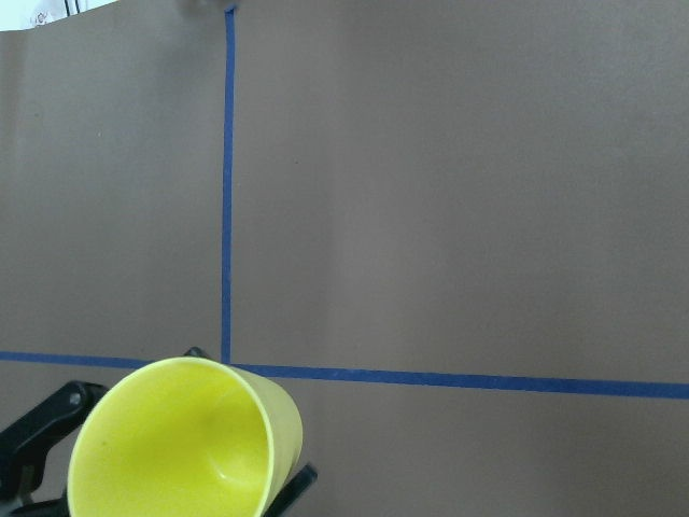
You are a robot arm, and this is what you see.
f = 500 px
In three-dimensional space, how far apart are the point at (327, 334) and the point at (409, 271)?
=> About 0.088m
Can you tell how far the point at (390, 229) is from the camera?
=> About 0.412m
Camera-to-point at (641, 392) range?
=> About 0.334m
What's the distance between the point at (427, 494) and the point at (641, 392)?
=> About 0.169m
